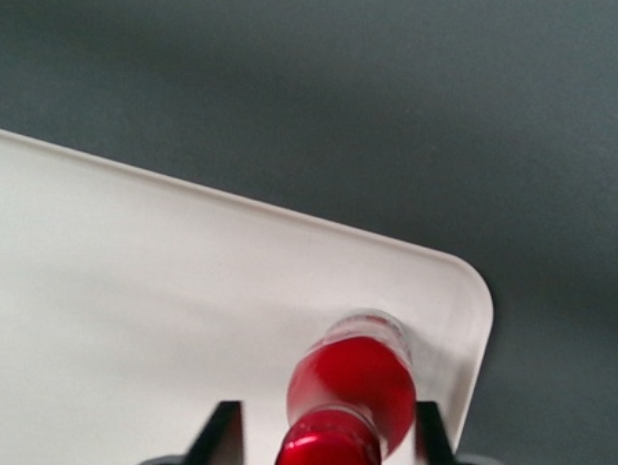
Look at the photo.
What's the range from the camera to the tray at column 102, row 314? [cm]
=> 34.1cm or so.
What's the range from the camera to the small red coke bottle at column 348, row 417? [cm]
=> 13.8cm or so.
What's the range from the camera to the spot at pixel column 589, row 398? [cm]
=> 29.5cm or so.
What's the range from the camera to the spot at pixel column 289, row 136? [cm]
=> 32.9cm or so.
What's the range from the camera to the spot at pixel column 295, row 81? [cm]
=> 33.0cm or so.
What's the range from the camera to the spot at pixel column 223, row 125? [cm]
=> 33.5cm or so.
